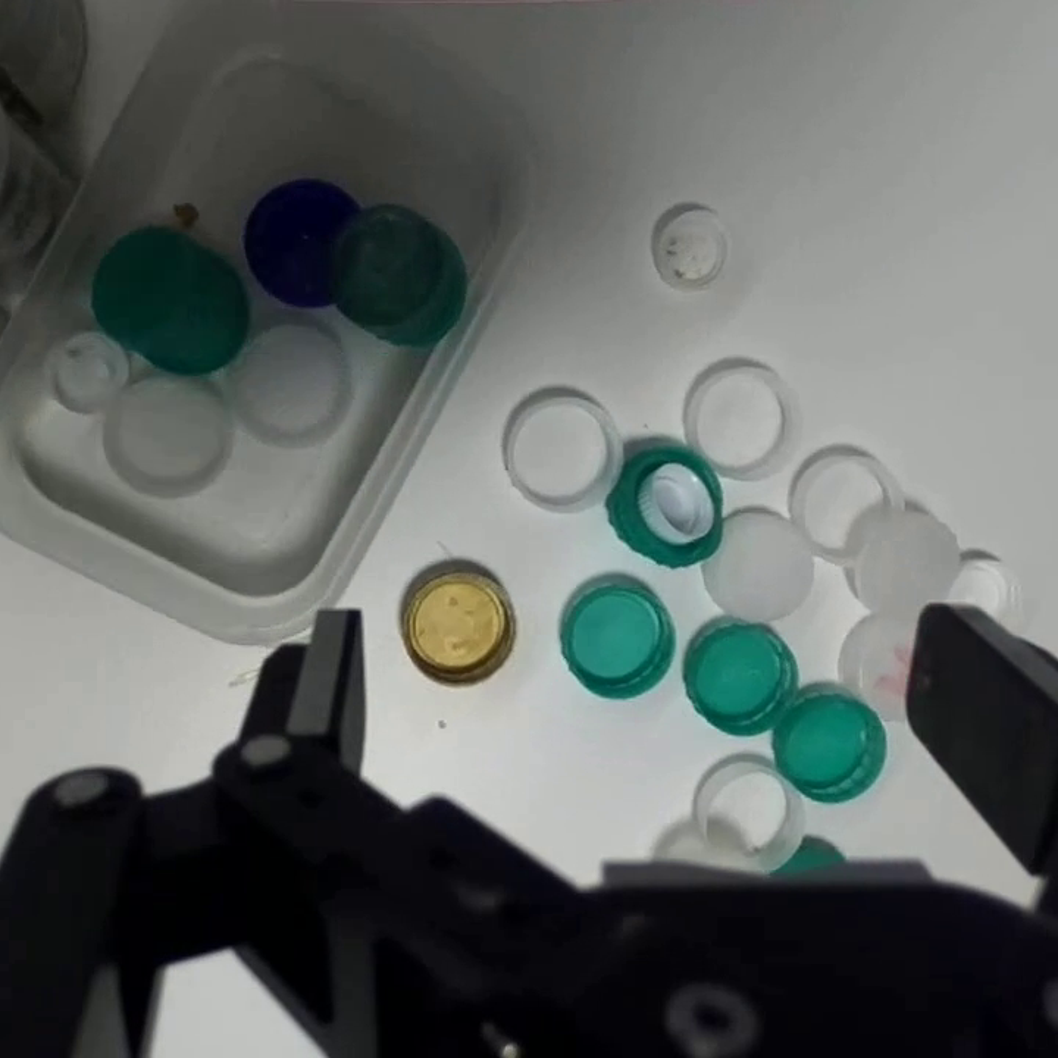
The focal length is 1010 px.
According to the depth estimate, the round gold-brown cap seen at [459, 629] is 13.9 in from the camera.
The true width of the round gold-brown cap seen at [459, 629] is 1.5 in.
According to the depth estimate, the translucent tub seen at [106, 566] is 13.1 in from the camera.
